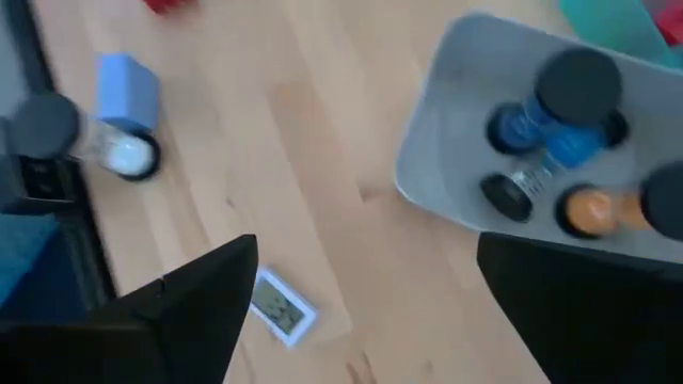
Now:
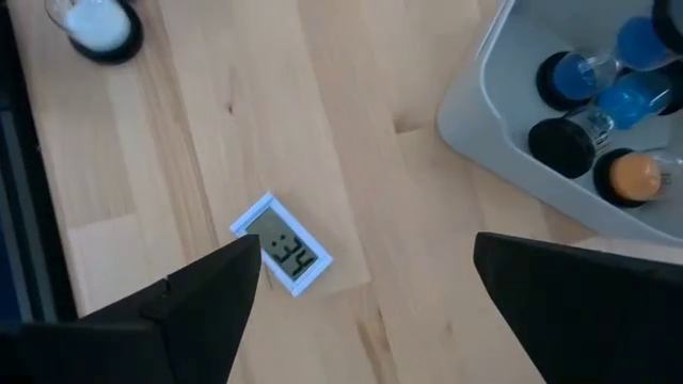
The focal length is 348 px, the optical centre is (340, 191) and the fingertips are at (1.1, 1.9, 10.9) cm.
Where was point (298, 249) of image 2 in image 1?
[289, 309]
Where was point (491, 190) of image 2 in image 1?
[454, 240]
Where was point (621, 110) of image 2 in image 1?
[564, 153]
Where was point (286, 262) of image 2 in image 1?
[281, 320]
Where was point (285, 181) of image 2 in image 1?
[276, 254]
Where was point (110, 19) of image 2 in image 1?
[137, 152]
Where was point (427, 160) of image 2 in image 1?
[392, 221]
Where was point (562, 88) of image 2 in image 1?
[506, 139]
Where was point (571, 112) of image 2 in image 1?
[519, 158]
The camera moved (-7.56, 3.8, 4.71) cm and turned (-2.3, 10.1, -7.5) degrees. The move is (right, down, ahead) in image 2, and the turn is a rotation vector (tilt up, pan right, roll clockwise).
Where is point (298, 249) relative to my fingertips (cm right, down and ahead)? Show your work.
Match in image 1: (289, 309)
Lens distortion: small
Corrected for the turn = (289, 309) rotated by (2.3, -10.1, 7.5) degrees = (210, 287)
Shift in x = 210 − 298 = -88 px
Pixels from centre = 210 − 340 = -130 px
Depth = (focal length × move right − pixels from centre × move ahead) / shift = (348 × (-7.56) − (-130) × 4.71) / (-88) = (-2630.88 − (-612.3)) / (-88) = -2018.58 / (-88) = 22.9 cm
Right of the camera = (x − centre x) × depth / focal length = (298 − 340) × 22.9 / 348 = -2.8 cm
Down from the camera = (y − centre y) × depth / focal length = (249 − 191) × 22.9 / 348 = 3.8 cm
Offset = (right, down, depth) − fingertips = (-2.8, 3.8, 22.9) − (1.1, 1.9, 10.9) = (-3.9, 1.9, 12.0) cm
Would closing now pinch that exact spot? no
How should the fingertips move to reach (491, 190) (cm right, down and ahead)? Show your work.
Match in image 1: (454, 240)
Lens distortion: small
Corrected for the turn = (454, 240) rotated by (2.3, -10.1, 7.5) degrees = (383, 234)
Shift in x = 383 − 491 = -108 px
Pixels from centre = 383 − 340 = 43 px
Depth = (focal length × move right − pixels from centre × move ahead) / shift = (348 × (-7.56) − 43 × 4.71) / (-108) = (-2630.88 − 202.53) / (-108) = -2833.41 / (-108) = 26.2 cm
Right of the camera = (x − centre x) × depth / focal length = (491 − 340) × 26.2 / 348 = 11.4 cm
Down from the camera = (y − centre y) × depth / focal length = (190 − 191) × 26.2 / 348 = -0.1 cm
Offset = (right, down, depth) − fingertips = (11.4, -0.1, 26.2) − (1.1, 1.9, 10.9) = (10.3, -2.0, 15.3) cm
Would closing now pinch that exact spot? no
